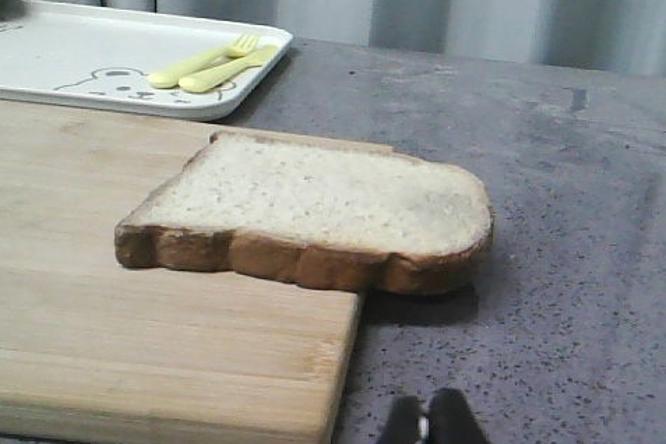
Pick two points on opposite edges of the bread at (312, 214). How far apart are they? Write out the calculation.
True size ~ 13.6 cm
Opposite edges: (150, 196), (491, 234)
Apparent size = sqrt((491 - 150)**2 + (234 - 196)**2) = 343 px
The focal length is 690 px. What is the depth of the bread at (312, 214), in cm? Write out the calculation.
Depth = focal length * true size / apparent size = 690 * 13.6 / 343 = 27.4 cm
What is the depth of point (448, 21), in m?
0.71
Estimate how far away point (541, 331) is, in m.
0.28
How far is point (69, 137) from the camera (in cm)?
36.2
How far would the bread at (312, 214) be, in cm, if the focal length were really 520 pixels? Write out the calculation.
Depth = focal length * true size / apparent size = 520 * 13.6 / 343 = 20.6 cm
